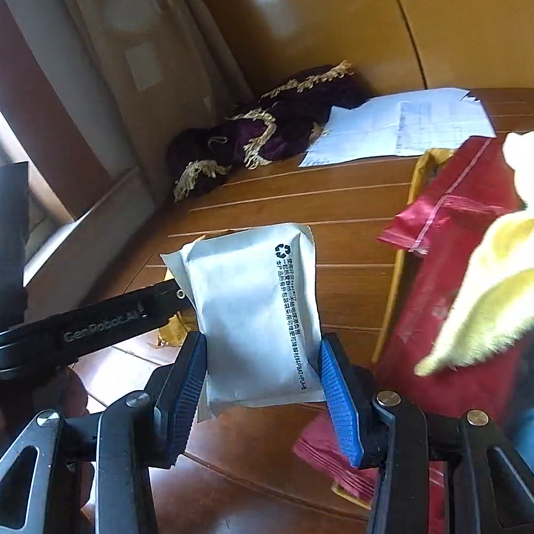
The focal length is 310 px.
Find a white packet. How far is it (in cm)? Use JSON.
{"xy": [250, 285], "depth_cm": 11.6}
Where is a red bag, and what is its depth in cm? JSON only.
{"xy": [476, 179], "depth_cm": 18.0}
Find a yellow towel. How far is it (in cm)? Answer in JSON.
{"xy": [527, 262], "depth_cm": 9.8}
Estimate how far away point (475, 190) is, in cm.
17.2
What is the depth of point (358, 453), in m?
0.063
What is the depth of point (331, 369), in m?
0.097
